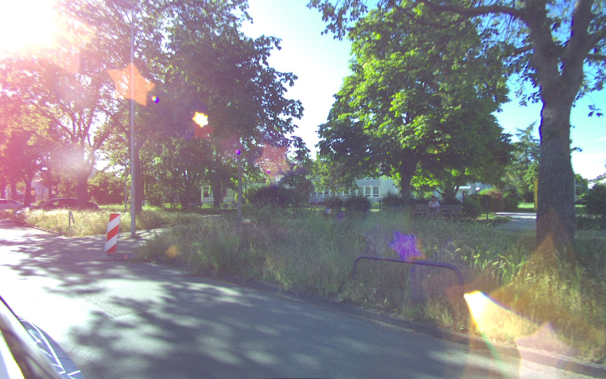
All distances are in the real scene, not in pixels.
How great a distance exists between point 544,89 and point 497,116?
1193cm

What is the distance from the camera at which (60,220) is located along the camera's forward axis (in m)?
15.5

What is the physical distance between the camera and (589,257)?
4.73 m

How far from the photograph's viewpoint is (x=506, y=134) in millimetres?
15769

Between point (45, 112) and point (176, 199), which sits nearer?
point (45, 112)

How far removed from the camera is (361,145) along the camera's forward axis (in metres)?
15.0

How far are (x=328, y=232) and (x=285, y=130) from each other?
4.47 meters

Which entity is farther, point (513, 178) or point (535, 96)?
point (513, 178)

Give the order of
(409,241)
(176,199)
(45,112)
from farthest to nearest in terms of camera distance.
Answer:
(176,199) → (45,112) → (409,241)

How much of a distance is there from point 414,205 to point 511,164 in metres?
5.73

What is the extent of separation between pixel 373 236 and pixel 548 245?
3.20 meters

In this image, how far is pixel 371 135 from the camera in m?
14.6

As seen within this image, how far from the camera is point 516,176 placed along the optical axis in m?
56.0

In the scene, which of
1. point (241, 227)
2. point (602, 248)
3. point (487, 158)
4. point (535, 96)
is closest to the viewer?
point (602, 248)

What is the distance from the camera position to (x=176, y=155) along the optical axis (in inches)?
916

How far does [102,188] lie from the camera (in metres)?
42.3

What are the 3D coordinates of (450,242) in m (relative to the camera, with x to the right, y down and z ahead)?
(2.96, 1.03, 6.13)

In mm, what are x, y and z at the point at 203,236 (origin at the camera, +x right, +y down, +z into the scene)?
(-2684, 1313, 8924)

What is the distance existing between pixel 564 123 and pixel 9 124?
24662 millimetres

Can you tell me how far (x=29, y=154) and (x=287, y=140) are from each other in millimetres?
24762

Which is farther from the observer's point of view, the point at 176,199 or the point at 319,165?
the point at 176,199

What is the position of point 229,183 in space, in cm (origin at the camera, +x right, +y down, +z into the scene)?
(-625, -42, 2869)

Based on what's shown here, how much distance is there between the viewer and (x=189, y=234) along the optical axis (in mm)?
8969
